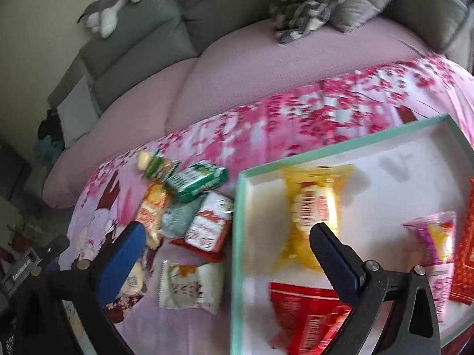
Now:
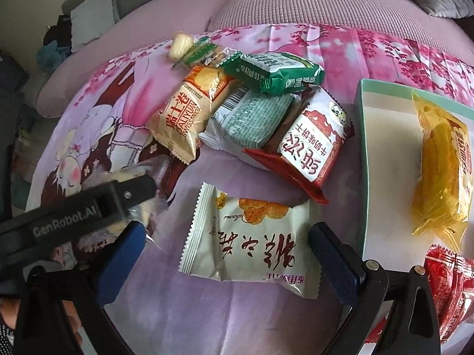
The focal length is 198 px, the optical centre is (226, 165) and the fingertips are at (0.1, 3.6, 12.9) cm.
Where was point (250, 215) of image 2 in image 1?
[183, 273]
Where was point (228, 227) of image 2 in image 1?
[175, 281]
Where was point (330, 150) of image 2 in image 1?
[219, 231]
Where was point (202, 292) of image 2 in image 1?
[173, 318]
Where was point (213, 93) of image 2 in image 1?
[162, 203]
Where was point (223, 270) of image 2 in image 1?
[177, 303]
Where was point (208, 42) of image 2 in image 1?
[159, 156]
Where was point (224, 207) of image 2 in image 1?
[172, 270]
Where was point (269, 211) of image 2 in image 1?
[189, 270]
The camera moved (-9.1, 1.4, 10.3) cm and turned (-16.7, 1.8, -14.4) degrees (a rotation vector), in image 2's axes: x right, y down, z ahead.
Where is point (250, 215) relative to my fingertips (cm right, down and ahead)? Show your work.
Match in image 1: (183, 273)
Lens distortion: too large to triangulate
Depth ≈ 11.9 cm
Right of the camera = (x - centre x) * depth / focal length = (250 - 226) * 11.9 / 198 = 1.4 cm
Down from the camera = (y - centre y) * depth / focal length = (215 - 165) * 11.9 / 198 = 3.0 cm
From the fingertips = (right, down, depth) - fingertips = (1.4, 3.0, 11.9) - (0.1, 3.6, 12.9) = (1.3, -0.6, -1.0) cm
Is that point where the fingertips would close? yes
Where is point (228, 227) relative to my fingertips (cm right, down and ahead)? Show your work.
Match in image 1: (175, 281)
Lens distortion: too large to triangulate
Depth ≈ 12.2 cm
Right of the camera ≈ 0.2 cm
Down from the camera ≈ 4.0 cm
From the fingertips = (right, down, depth) - fingertips = (0.2, 4.0, 12.2) - (0.1, 3.6, 12.9) = (0.1, 0.4, -0.7) cm
Is that point where the fingertips would close? yes
